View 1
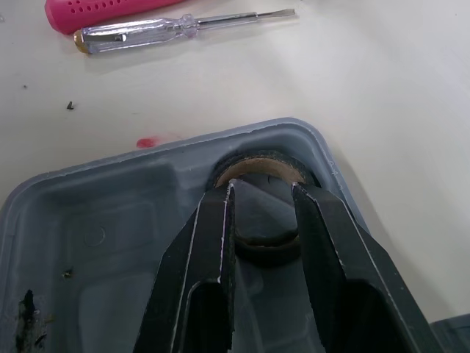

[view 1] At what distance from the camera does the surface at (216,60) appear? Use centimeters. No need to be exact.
15
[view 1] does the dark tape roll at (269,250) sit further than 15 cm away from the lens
no
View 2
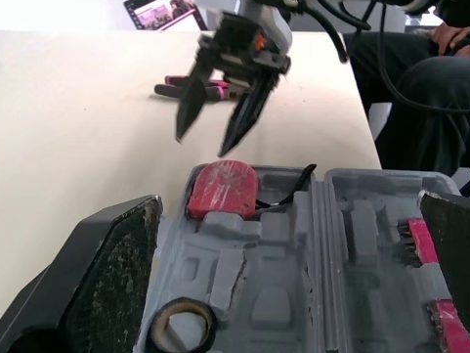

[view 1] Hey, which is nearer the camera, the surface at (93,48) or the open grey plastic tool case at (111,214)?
open grey plastic tool case at (111,214)
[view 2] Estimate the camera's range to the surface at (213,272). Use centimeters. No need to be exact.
28
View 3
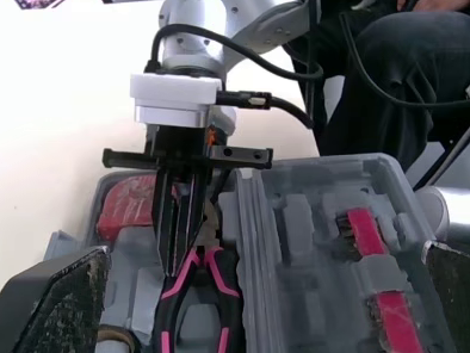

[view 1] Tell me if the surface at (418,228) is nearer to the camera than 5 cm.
no
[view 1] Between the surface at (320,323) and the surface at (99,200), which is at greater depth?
surface at (99,200)
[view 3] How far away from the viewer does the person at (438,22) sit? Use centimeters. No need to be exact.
83
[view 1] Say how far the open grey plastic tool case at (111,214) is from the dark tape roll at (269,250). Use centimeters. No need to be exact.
6
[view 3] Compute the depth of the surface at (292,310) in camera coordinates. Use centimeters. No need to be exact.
28
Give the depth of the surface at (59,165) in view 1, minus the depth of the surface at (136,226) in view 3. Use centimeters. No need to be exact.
-22
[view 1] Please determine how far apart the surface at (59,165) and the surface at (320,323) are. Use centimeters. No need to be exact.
12
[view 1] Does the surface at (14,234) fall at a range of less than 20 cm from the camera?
yes
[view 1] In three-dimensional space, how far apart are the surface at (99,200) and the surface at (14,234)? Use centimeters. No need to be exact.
3
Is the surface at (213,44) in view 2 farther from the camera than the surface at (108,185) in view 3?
no
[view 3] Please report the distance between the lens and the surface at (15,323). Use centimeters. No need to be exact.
6
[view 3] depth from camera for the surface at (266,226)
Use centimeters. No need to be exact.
33
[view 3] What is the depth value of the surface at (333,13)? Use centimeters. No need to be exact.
37
